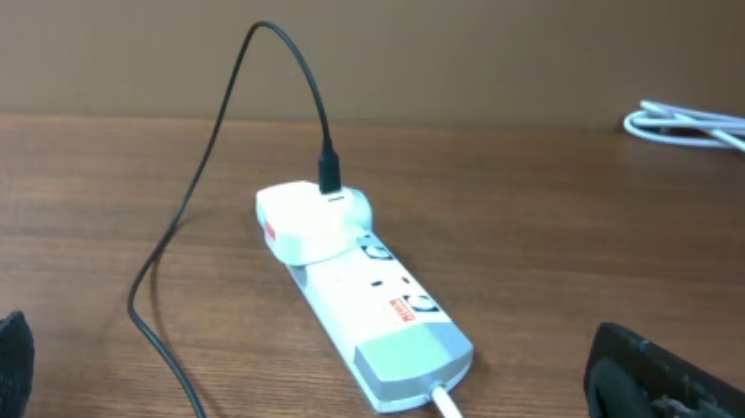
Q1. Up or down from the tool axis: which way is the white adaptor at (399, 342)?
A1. down

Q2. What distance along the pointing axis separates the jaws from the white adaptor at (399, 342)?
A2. 16.9 centimetres

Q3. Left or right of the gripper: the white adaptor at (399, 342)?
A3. right

